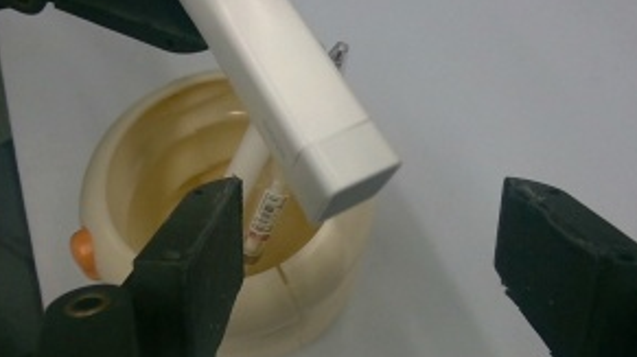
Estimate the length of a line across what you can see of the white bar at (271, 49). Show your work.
True size ≈ 2.2 cm
Edges: (227, 77), (308, 28)
Apparent size = √((308 − 227)² + (77 − 28)²) = 95 px
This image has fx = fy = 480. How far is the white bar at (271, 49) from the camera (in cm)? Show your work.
Distance from the camera = focal length × true size / apparent size = 480 × 2.2 / 95 = 11.1 cm
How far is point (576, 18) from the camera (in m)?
0.334
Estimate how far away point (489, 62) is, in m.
0.314
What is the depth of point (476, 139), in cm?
28.6
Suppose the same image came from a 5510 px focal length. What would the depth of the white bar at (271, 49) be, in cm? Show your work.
Distance from the camera = focal length × true size / apparent size = 5510 × 2.2 / 95 = 127.6 cm
